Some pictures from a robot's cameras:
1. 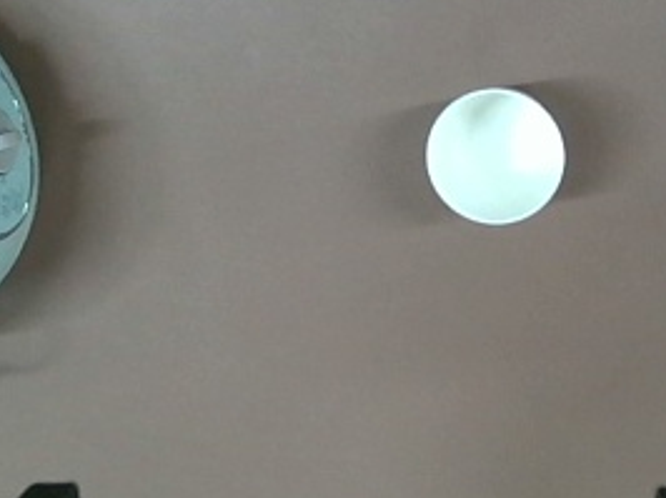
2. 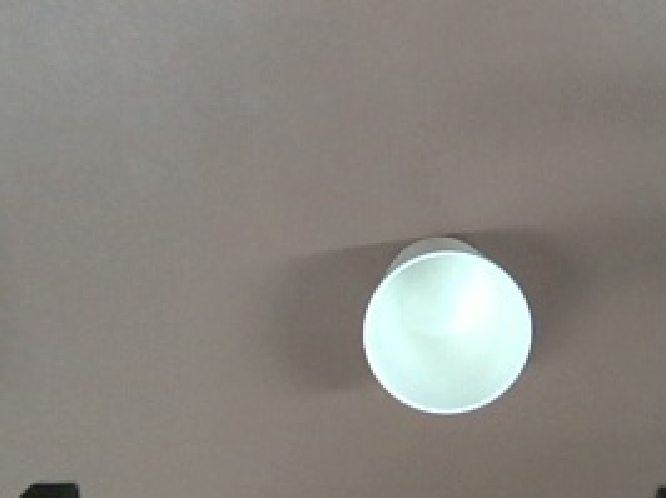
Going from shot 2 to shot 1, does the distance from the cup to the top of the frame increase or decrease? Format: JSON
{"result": "decrease"}

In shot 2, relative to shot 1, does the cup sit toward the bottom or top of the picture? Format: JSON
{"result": "bottom"}

